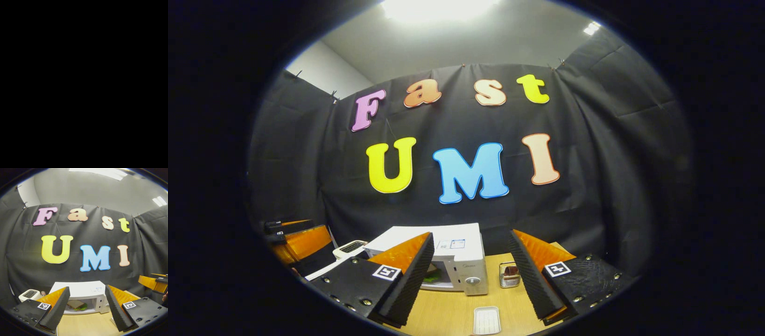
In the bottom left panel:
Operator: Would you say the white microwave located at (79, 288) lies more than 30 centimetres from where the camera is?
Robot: Yes.
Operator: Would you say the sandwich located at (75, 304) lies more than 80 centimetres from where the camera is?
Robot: No.
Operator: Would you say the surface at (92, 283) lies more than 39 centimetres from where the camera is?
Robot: Yes.
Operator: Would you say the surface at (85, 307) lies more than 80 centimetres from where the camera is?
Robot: No.
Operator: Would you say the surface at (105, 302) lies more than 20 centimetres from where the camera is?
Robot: Yes.
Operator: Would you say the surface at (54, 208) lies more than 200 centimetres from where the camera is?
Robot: No.
